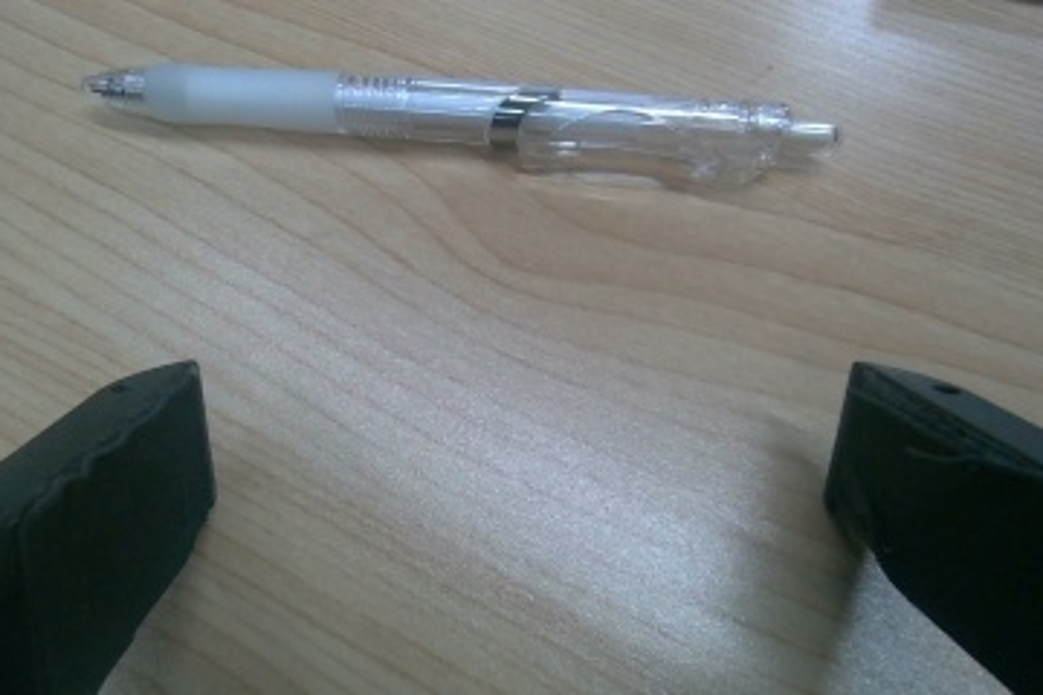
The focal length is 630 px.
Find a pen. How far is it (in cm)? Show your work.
Pixel: (653, 137)
Edges: (96, 95), (827, 149)
Span in pixels = √((827 − 96)² + (149 − 95)²) = 733 px
Actual span ≈ 14.6 cm
Distance = focal length × actual span ÷ span in pixels = 630 × 14.6 ÷ 733 = 12.5 cm
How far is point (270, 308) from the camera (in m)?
0.112
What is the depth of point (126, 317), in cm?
11.2
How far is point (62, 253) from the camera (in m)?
0.118
